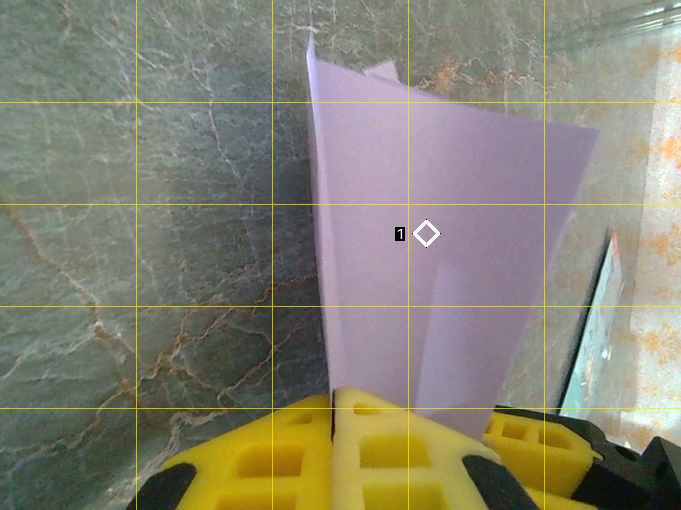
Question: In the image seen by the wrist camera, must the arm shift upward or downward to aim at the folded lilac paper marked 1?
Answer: up

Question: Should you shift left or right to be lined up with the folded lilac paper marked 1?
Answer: right

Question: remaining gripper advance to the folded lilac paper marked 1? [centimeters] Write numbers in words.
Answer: four centimetres

